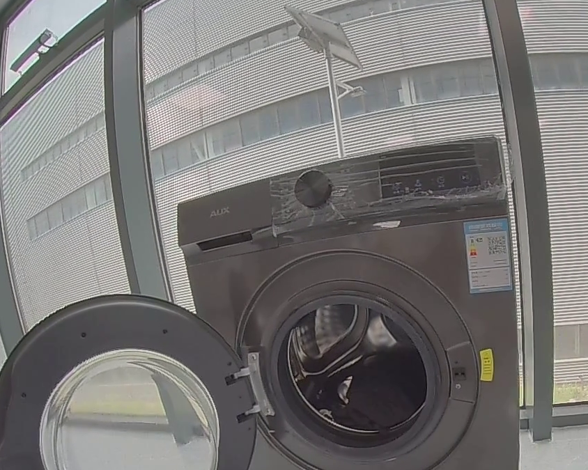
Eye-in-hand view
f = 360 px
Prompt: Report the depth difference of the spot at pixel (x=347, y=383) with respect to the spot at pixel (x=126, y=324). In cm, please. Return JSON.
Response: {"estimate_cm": 14}

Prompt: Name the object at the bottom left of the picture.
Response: an open round door

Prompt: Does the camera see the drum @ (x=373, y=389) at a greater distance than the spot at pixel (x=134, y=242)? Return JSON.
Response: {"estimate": false}

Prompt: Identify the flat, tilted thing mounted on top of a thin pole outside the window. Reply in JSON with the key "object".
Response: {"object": "solar panel"}

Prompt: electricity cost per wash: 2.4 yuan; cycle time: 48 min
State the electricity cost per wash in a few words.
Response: 2.4 yuan

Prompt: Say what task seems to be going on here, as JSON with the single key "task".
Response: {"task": "loading or unloading a washing machine"}

